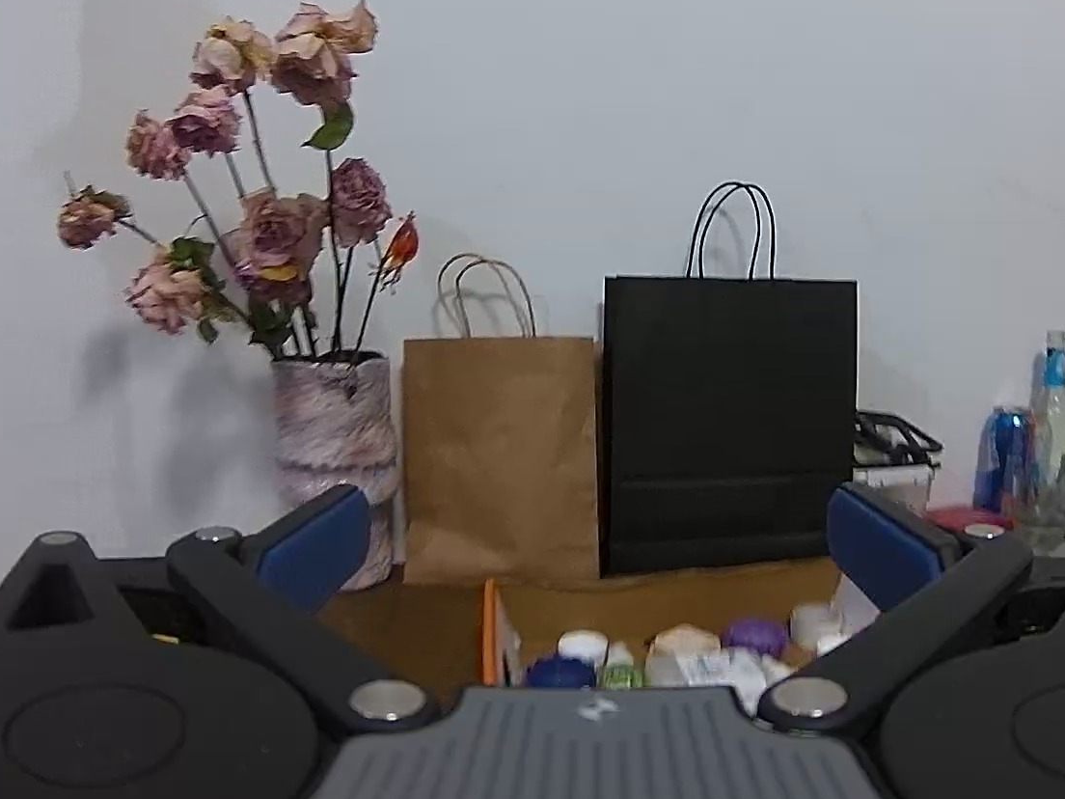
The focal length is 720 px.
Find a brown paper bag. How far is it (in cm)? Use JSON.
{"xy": [495, 415], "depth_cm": 73.1}
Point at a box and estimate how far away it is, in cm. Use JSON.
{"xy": [521, 615], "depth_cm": 57.5}
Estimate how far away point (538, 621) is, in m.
0.58
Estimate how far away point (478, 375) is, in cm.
73.7
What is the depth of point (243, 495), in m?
0.77
